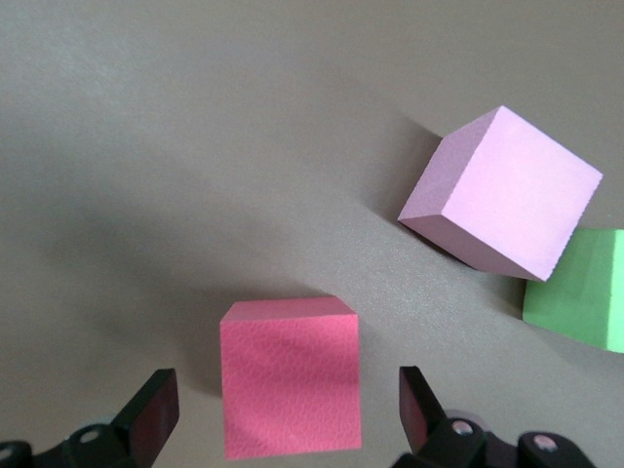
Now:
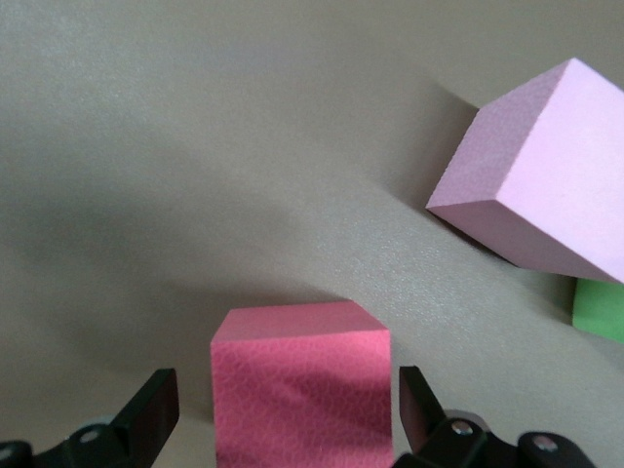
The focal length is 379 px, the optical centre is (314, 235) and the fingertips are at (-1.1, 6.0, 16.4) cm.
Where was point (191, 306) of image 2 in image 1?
[202, 299]
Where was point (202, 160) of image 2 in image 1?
[212, 179]
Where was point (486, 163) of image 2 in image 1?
[439, 184]
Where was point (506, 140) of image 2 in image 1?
[454, 167]
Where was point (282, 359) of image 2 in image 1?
[274, 335]
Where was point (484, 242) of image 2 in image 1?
[446, 248]
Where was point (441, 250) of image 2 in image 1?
[410, 255]
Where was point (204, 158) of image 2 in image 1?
[214, 178]
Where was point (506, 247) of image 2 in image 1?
[462, 253]
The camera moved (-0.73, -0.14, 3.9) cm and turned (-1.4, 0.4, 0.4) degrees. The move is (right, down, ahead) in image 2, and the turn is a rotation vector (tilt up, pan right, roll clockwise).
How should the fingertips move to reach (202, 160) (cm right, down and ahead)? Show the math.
Same point in image 1: (212, 179)
Lens distortion: small, but the point shifts too little to triangulate reliably
Depth by eye: about 17.8 cm
Right of the camera = (x - centre x) * depth / focal length = (202 - 314) * 17.8 / 379 = -5.3 cm
Down from the camera = (y - centre y) * depth / focal length = (160 - 235) * 17.8 / 379 = -3.5 cm
From the fingertips = (right, down, depth) - fingertips = (-5.3, -3.5, 17.8) - (-1.1, 6.0, 16.4) = (-4.2, -9.5, 1.4) cm
Between the fingers? no
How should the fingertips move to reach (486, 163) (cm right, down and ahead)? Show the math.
Same point in image 1: (439, 184)
Lens distortion: small
With the camera's turn undone = (439, 184) rotated by (1.4, -0.4, -0.4) degrees = (436, 174)
Disparity in x = 436 - 486 = -50 px
Pixels from centre = 436 - 314 = 122 px
Depth = (focal length * move right - pixels from centre * move ahead) / disparity = (379 * (-0.73) - 122 * 3.9) / (-50) = (-276.67 - 475.8) / (-50) = -752.47 / (-50) = 15.0 cm
Right of the camera = (x - centre x) * depth / focal length = (486 - 314) * 15.0 / 379 = 6.8 cm
Down from the camera = (y - centre y) * depth / focal length = (163 - 235) * 15.0 / 379 = -2.8 cm
From the fingertips = (right, down, depth) - fingertips = (6.8, -2.8, 15.0) - (-1.1, 6.0, 16.4) = (7.9, -8.8, -1.4) cm
Between the fingers? no
